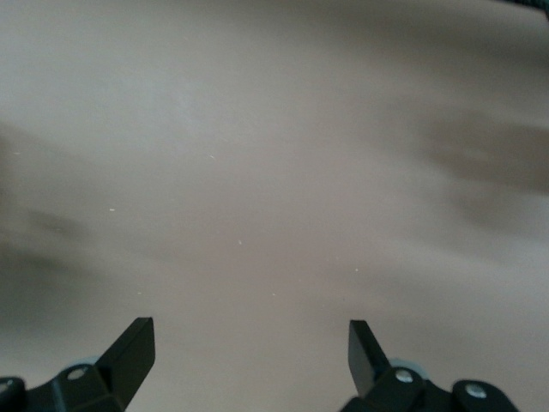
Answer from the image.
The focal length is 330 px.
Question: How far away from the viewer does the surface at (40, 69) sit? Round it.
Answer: 54 centimetres

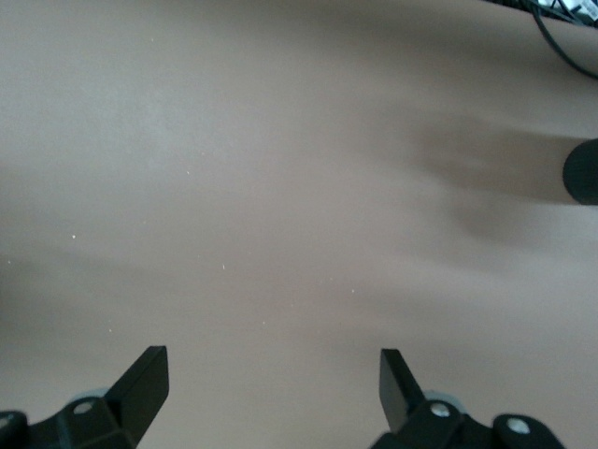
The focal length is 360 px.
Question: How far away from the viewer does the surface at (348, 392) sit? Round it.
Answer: 54 centimetres

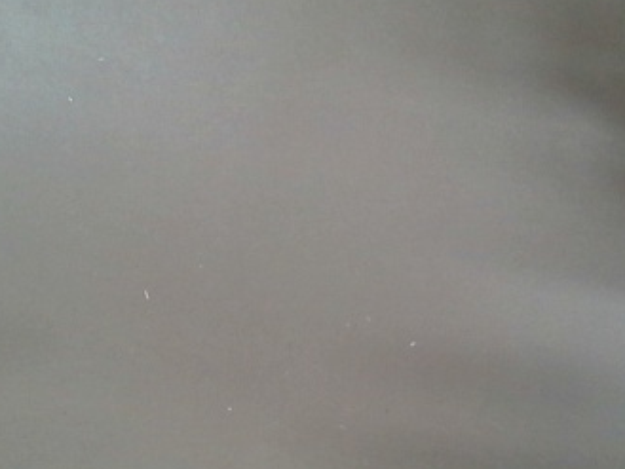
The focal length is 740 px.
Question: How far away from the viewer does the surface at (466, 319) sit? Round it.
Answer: 52 centimetres

